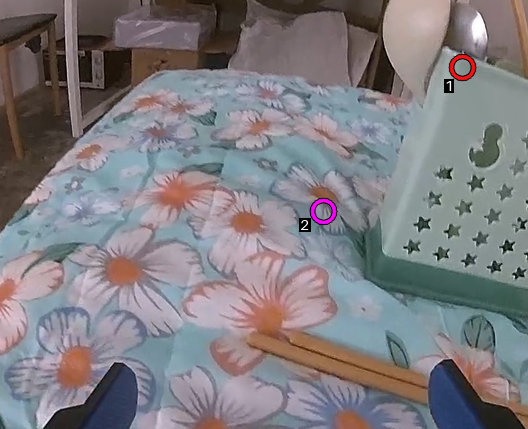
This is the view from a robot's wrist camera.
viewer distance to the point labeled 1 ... 16.2 centimetres.
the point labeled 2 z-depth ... 26.5 centimetres.
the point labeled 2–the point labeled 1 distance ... 13.2 centimetres.
